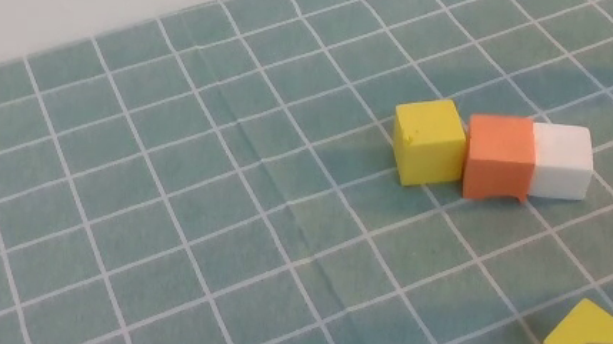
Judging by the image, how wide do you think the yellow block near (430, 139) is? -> about 41 mm
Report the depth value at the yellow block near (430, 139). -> about 496 mm
